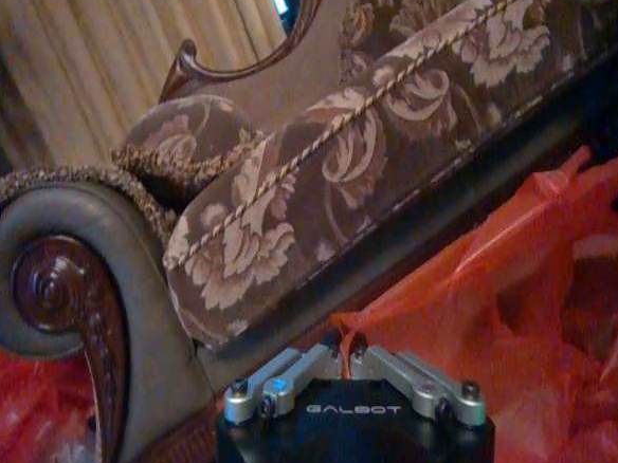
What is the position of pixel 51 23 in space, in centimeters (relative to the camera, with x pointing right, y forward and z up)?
(-137.8, 190.1, 83.6)

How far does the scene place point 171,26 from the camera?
1.96 metres

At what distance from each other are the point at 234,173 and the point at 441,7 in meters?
1.03

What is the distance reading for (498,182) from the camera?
30.94 inches

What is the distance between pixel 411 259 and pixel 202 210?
45.0cm

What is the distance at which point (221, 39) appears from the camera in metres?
1.99

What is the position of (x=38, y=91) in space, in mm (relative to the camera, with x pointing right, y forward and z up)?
(-1464, 1930, 571)

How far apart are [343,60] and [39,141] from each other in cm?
174.4

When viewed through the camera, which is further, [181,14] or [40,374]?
[181,14]

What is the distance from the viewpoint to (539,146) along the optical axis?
0.79 m

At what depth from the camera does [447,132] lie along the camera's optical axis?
657 millimetres

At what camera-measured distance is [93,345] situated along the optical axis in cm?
67.7

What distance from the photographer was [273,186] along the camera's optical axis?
640mm

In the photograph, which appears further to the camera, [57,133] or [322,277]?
[57,133]

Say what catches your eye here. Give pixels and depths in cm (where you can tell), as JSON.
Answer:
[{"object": "bag", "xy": [532, 308]}, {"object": "sofa", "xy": [332, 149], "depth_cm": 64.7}]

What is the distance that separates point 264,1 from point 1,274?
5.707ft

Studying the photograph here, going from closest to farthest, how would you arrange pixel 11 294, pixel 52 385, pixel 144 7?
pixel 11 294, pixel 52 385, pixel 144 7

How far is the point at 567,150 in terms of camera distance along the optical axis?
0.76 meters
